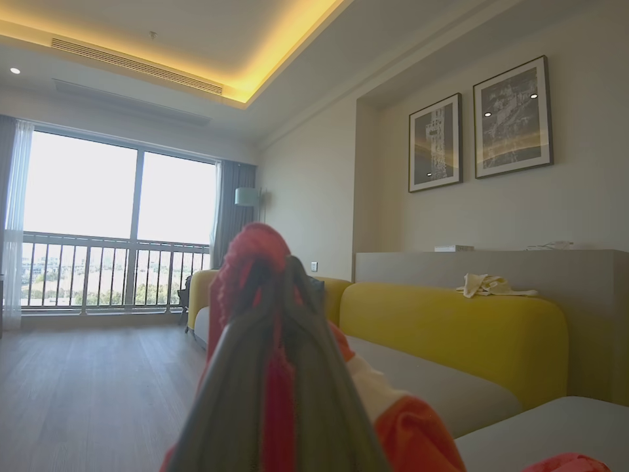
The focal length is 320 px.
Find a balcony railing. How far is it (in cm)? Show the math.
Position in the image: (89, 273)
Endpoints: (113, 309), (117, 238)
Span in the image = sqrt((117 - 113)**2 + (309 - 238)**2) = 71 px
True span ~ 69.7 cm
Depth = focal length * true span / span in the image = 320 * 69.7 / 71 = 314.1 cm
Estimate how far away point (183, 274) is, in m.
3.46
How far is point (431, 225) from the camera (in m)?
2.06
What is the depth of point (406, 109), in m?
2.35
